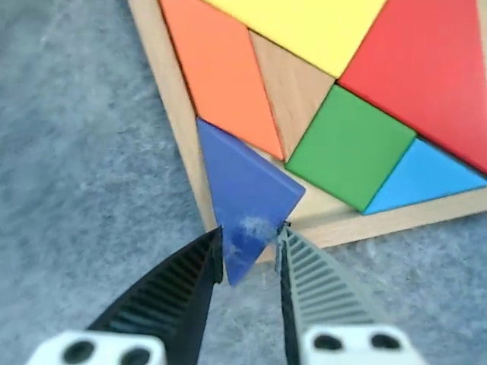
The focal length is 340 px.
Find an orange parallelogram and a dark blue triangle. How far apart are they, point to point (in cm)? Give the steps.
Orange parallelogram: pixel (221, 72), depth ≈ 12.1 cm
Dark blue triangle: pixel (243, 189), depth ≈ 12.9 cm
Gap across the image ≈ 4.2 cm
Depth gap = 12.9 - 12.1 = 0.8 cm
Straight-line distance = √(gap across the image² + depth gap²) = √(4.2² + 0.8²) = 4.3 cm
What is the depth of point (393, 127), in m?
0.123
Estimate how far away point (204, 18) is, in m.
0.117
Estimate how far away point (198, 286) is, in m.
0.099
